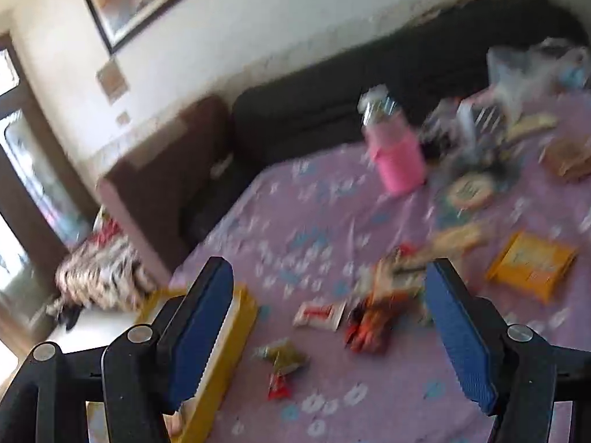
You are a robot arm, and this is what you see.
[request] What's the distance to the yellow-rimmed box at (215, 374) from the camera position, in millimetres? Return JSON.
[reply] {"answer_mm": 387}
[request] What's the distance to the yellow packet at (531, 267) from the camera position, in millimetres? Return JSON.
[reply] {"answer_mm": 360}
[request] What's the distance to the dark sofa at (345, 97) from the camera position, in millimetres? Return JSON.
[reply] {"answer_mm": 1726}
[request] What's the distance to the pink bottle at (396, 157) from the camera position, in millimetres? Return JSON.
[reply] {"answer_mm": 608}
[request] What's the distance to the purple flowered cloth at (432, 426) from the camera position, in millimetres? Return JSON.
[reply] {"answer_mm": 271}
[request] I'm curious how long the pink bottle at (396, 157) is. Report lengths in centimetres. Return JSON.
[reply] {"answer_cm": 20}
